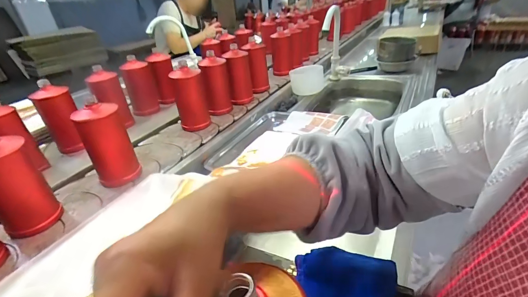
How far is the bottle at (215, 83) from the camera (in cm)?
86.7
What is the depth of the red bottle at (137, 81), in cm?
93.1
